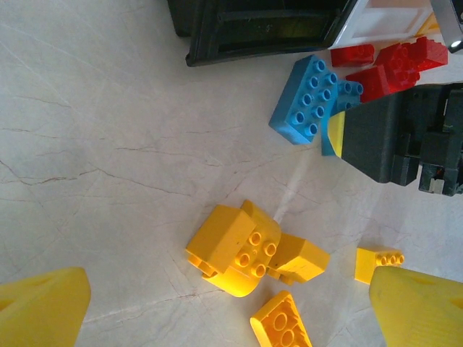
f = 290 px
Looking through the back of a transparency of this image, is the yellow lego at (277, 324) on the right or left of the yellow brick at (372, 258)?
Right
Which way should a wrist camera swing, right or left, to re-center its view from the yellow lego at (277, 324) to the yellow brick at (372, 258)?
Right
